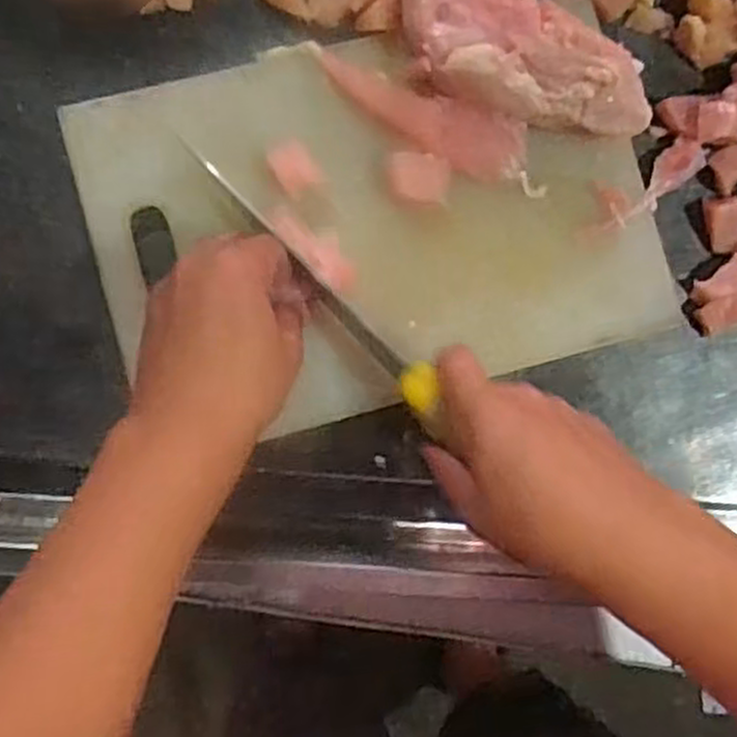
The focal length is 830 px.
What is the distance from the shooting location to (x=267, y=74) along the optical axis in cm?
45.2

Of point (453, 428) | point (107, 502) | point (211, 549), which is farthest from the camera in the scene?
point (211, 549)

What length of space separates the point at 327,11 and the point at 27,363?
26.0cm

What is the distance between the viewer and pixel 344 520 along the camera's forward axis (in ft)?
1.487

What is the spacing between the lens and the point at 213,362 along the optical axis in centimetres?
35.8

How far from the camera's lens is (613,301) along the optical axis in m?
0.445

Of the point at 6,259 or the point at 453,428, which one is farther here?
the point at 6,259

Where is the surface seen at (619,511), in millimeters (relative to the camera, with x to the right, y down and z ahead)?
(98, 56, 324)

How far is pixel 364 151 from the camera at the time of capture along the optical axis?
0.448 metres

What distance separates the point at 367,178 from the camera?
44.9 centimetres

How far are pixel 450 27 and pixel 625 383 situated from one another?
21.6 centimetres

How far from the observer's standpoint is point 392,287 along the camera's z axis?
1.491ft

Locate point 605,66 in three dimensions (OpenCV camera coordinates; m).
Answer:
(0.120, -0.153, 0.412)

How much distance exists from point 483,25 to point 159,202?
195 millimetres

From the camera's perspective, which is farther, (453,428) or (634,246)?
(634,246)

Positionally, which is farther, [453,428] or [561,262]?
[561,262]

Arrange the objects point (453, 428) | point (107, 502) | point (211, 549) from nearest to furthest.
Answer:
point (107, 502)
point (453, 428)
point (211, 549)

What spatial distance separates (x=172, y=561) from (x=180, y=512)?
0.74 inches

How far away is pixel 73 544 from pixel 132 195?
0.207 metres

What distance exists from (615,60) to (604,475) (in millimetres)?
216

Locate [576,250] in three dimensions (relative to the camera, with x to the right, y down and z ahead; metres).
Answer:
(0.114, -0.065, 0.448)

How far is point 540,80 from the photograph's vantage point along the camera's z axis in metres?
0.418

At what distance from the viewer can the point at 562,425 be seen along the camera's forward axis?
370 mm
